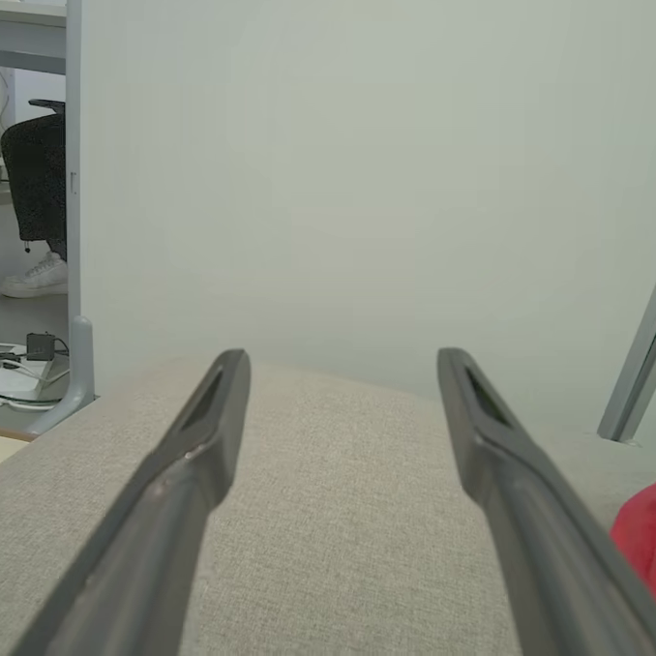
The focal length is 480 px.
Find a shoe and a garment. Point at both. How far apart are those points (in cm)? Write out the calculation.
Shoe: pixel (45, 280), depth ≈ 160.0 cm
Garment: pixel (32, 139), depth ≈ 131.8 cm
Difference across the image ≈ 41.0 cm
Depth difference = 160.0 - 131.8 = 28.2 cm
Distance = √(difference across the image² + depth difference²) = √(41.0² + 28.2²) = 49.8 cm
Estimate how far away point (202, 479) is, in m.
0.073
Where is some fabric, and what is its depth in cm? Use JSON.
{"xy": [350, 567], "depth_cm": 27.8}
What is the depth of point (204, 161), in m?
0.752
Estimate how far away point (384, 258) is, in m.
0.756
